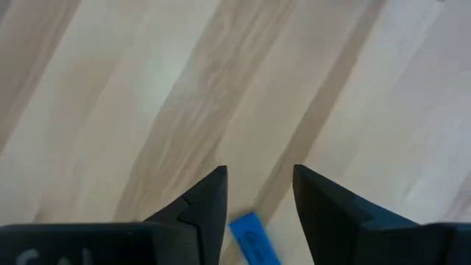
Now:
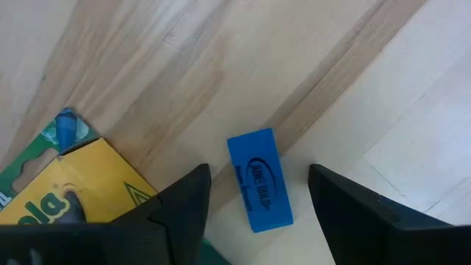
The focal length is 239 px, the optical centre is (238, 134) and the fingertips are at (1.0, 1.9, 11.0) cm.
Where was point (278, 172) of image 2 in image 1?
[265, 240]
